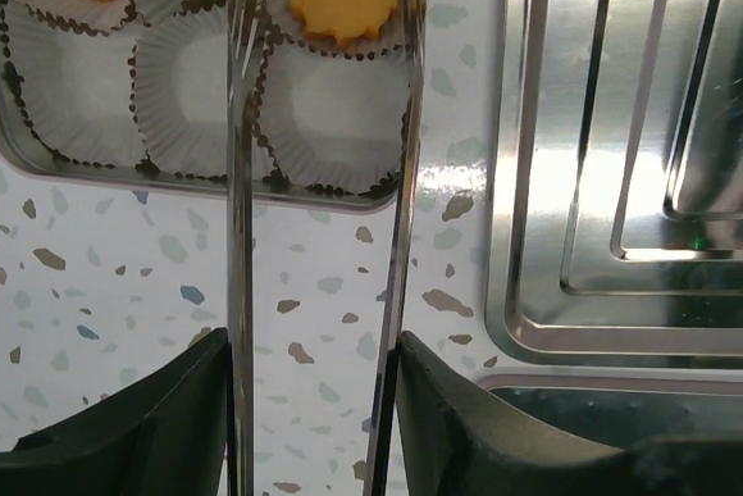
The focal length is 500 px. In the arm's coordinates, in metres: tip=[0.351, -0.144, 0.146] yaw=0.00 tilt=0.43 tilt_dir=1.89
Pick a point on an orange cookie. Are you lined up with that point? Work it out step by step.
Orange cookie: pixel (342, 1)
Going straight down, the gripper lands at: (357, 198)
Offset right in the picture ≈ -0.005 m
Offset up in the picture ≈ 0.093 m
Picture right, in the arm's axes = (cos(yaw), sin(yaw)) = (cos(0.00), sin(0.00)) = (1.000, 0.000)
Picture up, in the arm's axes = (-sin(yaw), cos(yaw)) = (0.000, 1.000)
Move = offset right · picture right + offset up · picture up = -0.005 · (1.000, 0.000) + 0.093 · (0.000, 1.000) = (-0.005, 0.093) m
Goal = tip + move = (0.351, -0.144) + (-0.005, 0.093) = (0.346, -0.051) m
Length of the move = √((-0.005)² + 0.093²) = 0.093 m
Lined up (within 0.02 m)? 0.093 ≥ 0.02, so no
